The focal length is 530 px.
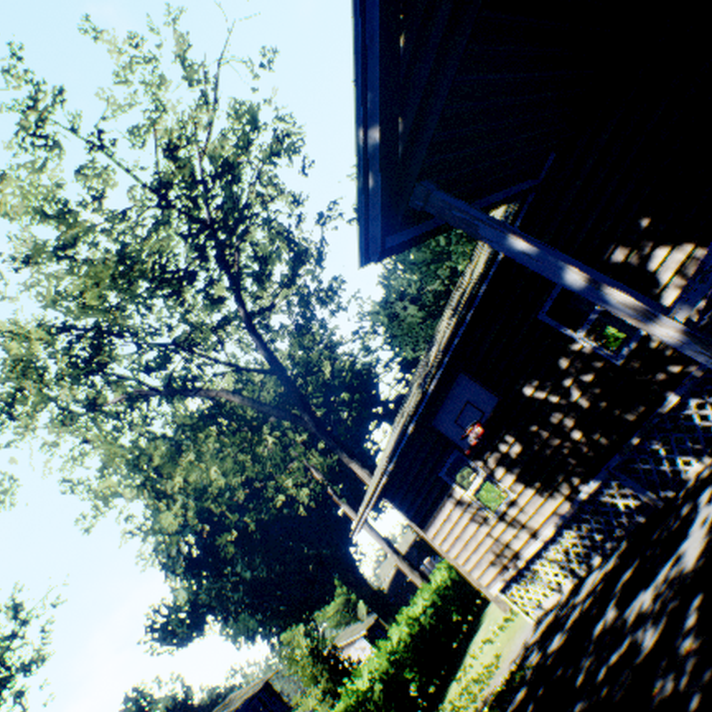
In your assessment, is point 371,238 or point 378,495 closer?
point 371,238

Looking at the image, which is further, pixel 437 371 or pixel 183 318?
pixel 183 318

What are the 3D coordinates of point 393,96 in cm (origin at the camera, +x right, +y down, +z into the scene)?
(33, -241, 482)

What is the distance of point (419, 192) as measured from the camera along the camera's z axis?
515 cm

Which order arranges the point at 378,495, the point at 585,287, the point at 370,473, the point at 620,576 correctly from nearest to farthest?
the point at 585,287 → the point at 620,576 → the point at 378,495 → the point at 370,473

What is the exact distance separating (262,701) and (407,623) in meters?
35.4

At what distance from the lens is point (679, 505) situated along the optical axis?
9.46 metres

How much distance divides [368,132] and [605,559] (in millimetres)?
10211

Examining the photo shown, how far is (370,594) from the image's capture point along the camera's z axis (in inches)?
2054

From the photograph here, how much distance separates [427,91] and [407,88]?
0.21m

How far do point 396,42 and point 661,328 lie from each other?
331 cm

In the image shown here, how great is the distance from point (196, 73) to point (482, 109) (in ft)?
58.6

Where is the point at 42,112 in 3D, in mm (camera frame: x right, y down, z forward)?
(-9362, -7250, 14493)

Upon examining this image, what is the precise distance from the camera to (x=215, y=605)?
43795 millimetres

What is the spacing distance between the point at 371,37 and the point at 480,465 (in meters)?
10.1

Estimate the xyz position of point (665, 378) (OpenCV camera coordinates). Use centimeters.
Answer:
(514, 34, 947)

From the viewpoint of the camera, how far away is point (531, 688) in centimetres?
986

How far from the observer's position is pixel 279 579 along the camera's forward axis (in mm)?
46014

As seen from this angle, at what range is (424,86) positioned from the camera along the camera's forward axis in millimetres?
4734

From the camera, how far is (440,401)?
41.1 feet

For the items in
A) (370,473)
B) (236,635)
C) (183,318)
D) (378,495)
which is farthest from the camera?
(236,635)

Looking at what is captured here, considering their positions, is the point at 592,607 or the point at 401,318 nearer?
the point at 592,607

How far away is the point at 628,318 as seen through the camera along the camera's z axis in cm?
455
